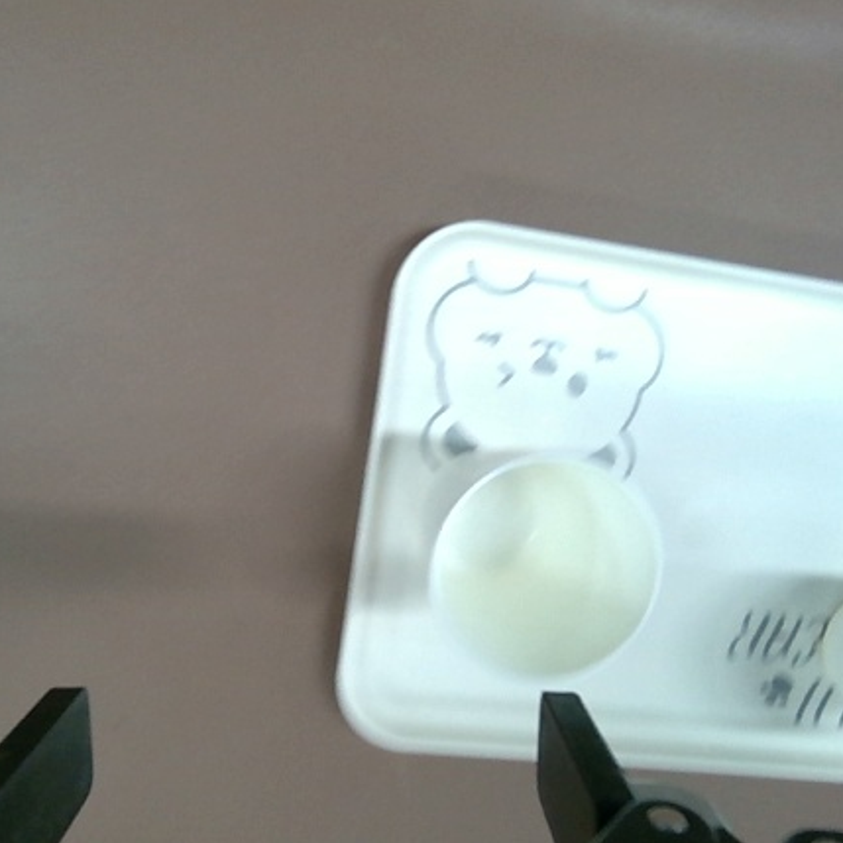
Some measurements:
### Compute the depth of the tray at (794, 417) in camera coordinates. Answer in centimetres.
33.4cm

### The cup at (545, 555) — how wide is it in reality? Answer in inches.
3.6in

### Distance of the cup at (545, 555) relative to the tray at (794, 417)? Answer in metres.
0.127m

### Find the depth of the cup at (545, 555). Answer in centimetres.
32.7cm

